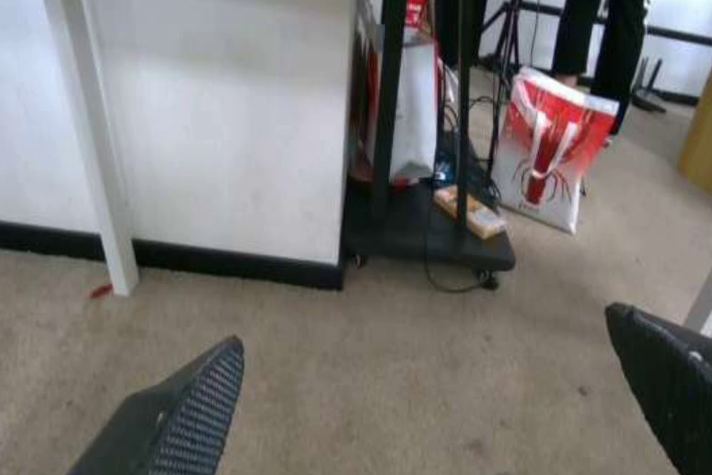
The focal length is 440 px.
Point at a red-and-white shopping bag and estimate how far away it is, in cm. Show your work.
Location: (557, 125)
Edge pixels: (500, 133), (589, 164)
Apparent size = √((589 − 500)² + (164 − 133)²) = 94 px
Physical size ≈ 25.7 cm
Distance = focal length × physical size / apparent size = 440 × 25.7 / 94 = 120.3 cm
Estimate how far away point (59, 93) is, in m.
0.767
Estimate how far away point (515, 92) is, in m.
1.255
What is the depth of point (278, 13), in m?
0.720
